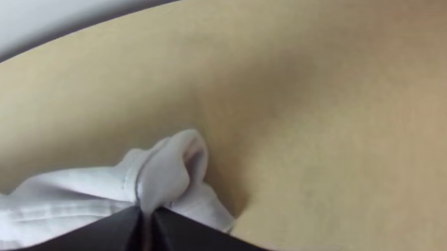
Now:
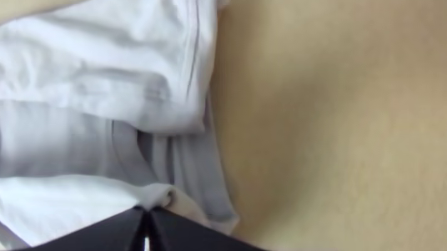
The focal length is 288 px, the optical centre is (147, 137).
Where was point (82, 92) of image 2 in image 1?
out of view
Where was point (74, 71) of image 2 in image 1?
out of view
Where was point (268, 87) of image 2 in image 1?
out of view
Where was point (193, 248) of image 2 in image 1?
on the gripper
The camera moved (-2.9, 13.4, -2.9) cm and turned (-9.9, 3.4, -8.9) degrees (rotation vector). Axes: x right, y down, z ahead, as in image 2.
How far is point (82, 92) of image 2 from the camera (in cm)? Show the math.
In image 1: out of view, so can't triangulate
Depth ≈ 20.0 cm
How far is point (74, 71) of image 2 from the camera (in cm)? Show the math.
In image 1: out of view, so can't triangulate
Depth ≈ 20.7 cm
